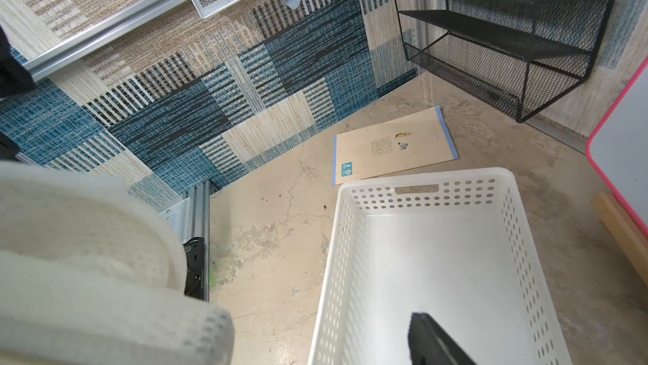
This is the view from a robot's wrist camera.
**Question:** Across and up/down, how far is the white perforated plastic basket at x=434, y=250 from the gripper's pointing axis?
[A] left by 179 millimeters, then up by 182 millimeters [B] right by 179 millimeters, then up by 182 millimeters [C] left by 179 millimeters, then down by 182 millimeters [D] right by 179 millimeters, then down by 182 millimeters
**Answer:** D

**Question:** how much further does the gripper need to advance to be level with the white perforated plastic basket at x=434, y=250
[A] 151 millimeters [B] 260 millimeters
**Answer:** B

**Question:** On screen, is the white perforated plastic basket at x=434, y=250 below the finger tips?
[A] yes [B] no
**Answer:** B

